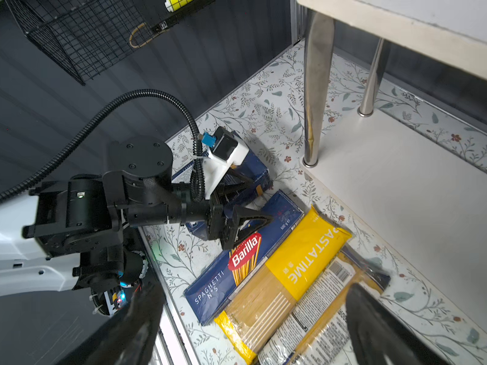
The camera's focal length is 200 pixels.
Prompt: my fingertips and the wide Barilla box at [208, 293]: how far apart?
Response: About 32.6 centimeters.

